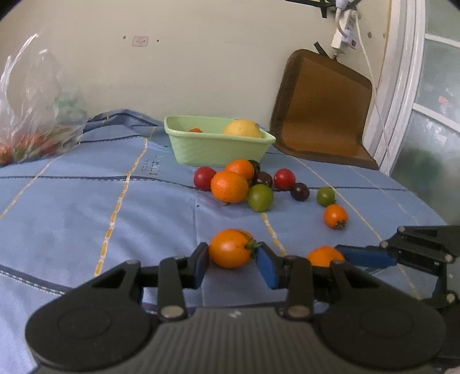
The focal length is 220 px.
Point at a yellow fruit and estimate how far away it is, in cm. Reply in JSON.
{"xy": [242, 129], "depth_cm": 33.0}
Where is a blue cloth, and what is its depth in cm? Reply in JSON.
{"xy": [86, 201], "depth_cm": 18.9}
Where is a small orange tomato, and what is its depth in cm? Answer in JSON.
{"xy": [335, 216], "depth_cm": 22.2}
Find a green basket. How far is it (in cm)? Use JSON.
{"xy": [216, 144], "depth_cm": 28.8}
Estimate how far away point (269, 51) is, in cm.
42.3
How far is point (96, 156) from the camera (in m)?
0.284
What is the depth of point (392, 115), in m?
0.555
